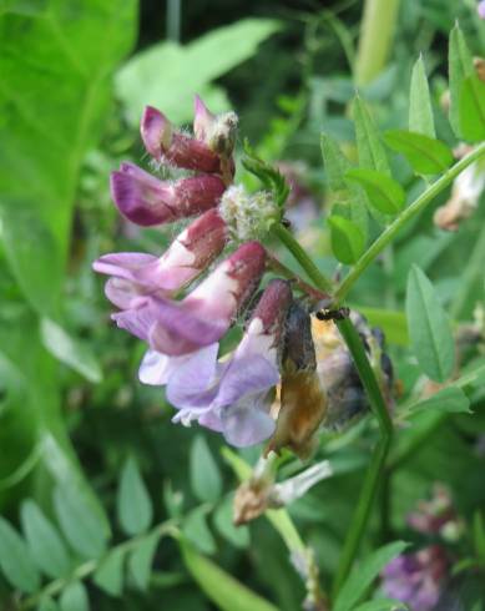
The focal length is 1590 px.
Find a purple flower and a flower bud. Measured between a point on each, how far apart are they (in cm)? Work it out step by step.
Purple flower: pixel (233, 377), depth ≈ 15.9 cm
Flower bud: pixel (165, 266), depth ≈ 16.1 cm
Gap in the image plane ≈ 1.3 cm
Depth gap = 16.1 - 15.9 = 0.2 cm
Total distance = √(gap in the image plane² + depth gap²) = √(1.3² + 0.2²) = 1.3 cm
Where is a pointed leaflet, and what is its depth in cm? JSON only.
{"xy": [429, 328], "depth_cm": 18.4}
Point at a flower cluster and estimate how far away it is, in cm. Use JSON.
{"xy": [218, 299], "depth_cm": 15.9}
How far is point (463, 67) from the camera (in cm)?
16.6
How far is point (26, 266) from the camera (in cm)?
27.4
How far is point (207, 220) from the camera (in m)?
0.160
